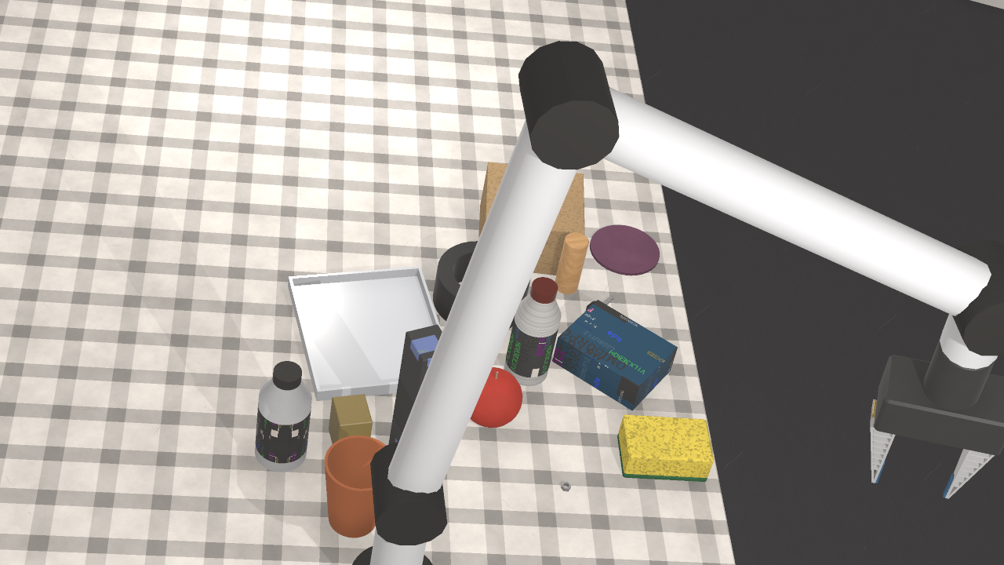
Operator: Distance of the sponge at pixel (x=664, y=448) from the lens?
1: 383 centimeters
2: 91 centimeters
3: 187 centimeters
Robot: 3: 187 centimeters
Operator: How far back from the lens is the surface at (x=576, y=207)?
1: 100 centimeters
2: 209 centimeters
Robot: 2: 209 centimeters
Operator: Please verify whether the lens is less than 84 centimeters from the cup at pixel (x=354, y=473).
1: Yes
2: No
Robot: 2: No
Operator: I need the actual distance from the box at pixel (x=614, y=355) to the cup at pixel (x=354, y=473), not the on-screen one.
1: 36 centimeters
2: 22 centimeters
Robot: 1: 36 centimeters
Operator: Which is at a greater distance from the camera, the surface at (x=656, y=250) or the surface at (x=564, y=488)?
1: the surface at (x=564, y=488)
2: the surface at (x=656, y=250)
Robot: 2: the surface at (x=656, y=250)
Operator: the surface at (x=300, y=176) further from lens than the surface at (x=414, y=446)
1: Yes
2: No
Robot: 1: Yes
